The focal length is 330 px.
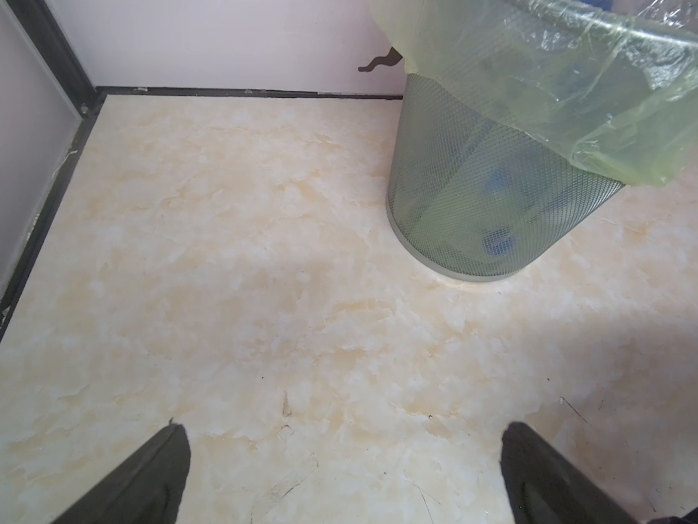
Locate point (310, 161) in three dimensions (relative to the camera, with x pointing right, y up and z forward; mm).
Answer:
(-57, 139, 488)

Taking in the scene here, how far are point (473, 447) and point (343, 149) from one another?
0.395 meters

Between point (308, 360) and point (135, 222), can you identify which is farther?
point (135, 222)

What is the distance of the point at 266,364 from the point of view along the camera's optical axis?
0.346m

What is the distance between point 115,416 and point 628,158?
45.3 centimetres

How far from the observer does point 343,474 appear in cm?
30.7

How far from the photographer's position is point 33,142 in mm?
451

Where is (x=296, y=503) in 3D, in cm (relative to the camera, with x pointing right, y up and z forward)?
(-4.6, -19.6, 29.3)

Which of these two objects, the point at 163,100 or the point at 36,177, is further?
the point at 163,100

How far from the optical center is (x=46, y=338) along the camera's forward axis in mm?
336

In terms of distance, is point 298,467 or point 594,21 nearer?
point 594,21

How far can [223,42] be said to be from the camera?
51.2cm

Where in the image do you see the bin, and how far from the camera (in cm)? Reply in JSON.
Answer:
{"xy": [479, 204], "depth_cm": 30.7}

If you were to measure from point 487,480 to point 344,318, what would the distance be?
196mm

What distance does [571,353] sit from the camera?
383 mm

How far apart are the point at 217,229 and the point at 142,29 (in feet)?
1.072

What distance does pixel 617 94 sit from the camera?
179 millimetres

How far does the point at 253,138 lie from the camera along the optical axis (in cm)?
49.9
